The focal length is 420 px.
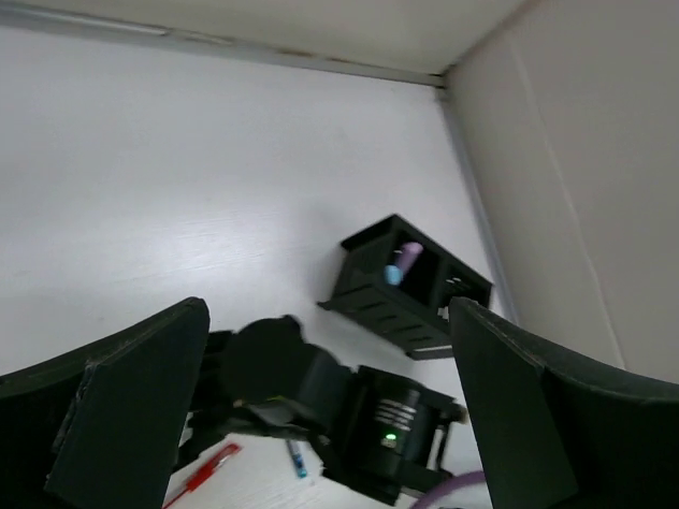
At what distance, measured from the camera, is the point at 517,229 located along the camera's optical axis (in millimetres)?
814

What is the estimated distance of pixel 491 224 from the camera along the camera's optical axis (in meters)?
0.851

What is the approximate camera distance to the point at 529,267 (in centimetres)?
80.7

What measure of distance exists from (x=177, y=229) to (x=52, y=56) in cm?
23.7

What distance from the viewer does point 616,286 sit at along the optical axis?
0.688 meters

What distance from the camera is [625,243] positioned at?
0.667m

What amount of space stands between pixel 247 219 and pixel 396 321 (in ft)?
0.764

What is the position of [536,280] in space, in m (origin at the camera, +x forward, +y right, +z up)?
(0.799, 0.379, -0.051)

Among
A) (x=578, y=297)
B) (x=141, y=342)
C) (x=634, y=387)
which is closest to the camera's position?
(x=634, y=387)

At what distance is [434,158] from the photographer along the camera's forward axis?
0.785 meters

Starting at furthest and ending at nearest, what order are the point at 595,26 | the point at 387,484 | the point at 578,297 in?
1. the point at 578,297
2. the point at 595,26
3. the point at 387,484

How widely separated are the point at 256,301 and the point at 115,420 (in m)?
0.444

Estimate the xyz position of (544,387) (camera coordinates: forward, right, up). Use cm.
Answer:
(7.7, 3.8, -2.5)

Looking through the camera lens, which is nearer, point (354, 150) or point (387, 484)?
point (387, 484)

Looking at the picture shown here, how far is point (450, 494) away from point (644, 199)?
1.965ft

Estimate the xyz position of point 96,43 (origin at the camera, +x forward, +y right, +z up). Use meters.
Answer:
(0.507, -0.293, 0.254)

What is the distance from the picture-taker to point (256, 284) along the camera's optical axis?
534 mm

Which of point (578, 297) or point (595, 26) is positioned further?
point (578, 297)

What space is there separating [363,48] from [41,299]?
24.07 inches

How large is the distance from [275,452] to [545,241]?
23.52 inches

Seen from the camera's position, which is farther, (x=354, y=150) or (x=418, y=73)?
(x=418, y=73)

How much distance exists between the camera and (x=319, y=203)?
61.8 centimetres

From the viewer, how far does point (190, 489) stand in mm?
430
